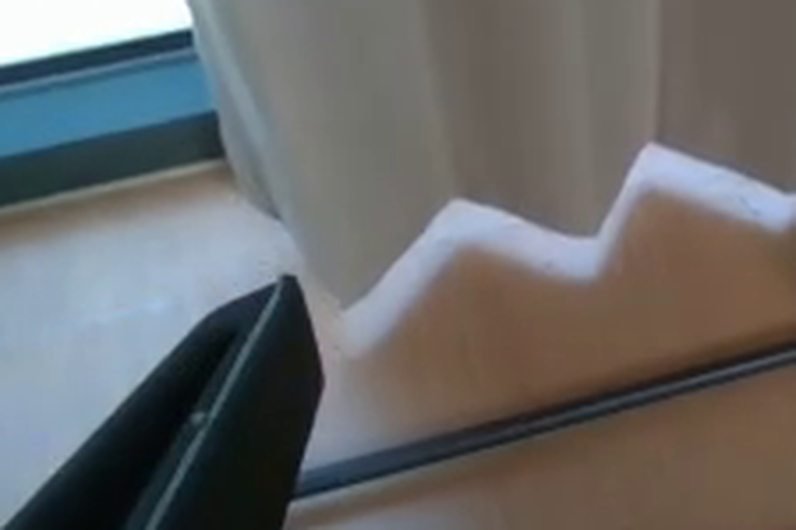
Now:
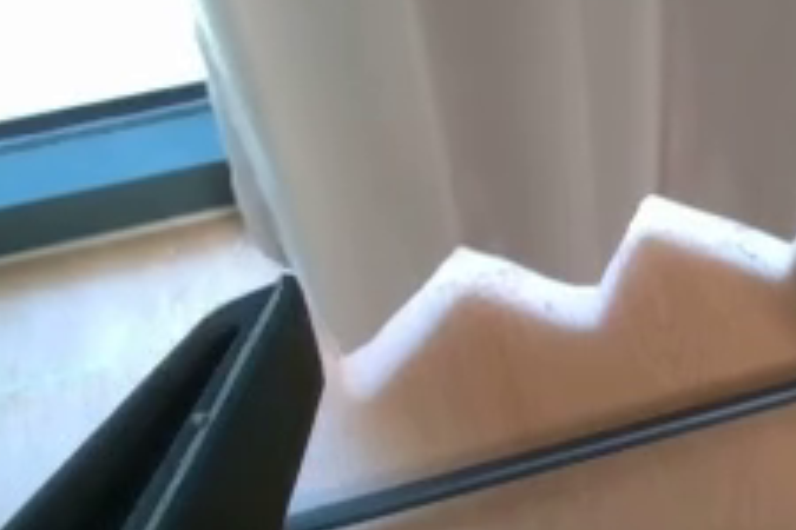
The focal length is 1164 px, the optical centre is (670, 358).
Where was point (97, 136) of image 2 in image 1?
[83, 85]
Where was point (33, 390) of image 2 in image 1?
[23, 348]
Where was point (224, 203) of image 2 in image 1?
[215, 156]
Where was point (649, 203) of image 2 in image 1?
[647, 152]
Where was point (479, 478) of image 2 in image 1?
[478, 439]
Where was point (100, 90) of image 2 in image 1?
[86, 38]
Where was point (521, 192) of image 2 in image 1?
[520, 147]
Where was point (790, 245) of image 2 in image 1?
[792, 198]
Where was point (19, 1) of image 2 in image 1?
out of view
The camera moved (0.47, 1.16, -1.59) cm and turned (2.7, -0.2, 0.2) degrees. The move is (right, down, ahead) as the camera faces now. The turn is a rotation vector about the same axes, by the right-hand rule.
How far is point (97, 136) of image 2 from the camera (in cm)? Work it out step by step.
Match in image 1: (83, 85)
Lens distortion: small
With the camera's turn undone = (83, 85) rotated by (-2.7, 0.2, -0.2) degrees = (93, 145)
Parallax in y = 145 - 136 = 9 px, too small to triangulate
Estimated depth ≈ 99.4 cm
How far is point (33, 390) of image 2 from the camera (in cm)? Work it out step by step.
Match in image 1: (23, 348)
Lens distortion: small
With the camera's turn undone = (23, 348) rotated by (-2.7, 0.2, -0.2) degrees = (28, 405)
Parallax in y = 405 - 390 = 15 px
Pixels from centre = 405 - 358 = 47 px
Depth = (focal length * move down - pixels from centre * move ahead) / parallax = (1164 * 1.16 - 47 * (-1.59)) / 15 = (1350.24 - (-74.73)) / 15 = 1424.97 / 15 = 95.0 cm
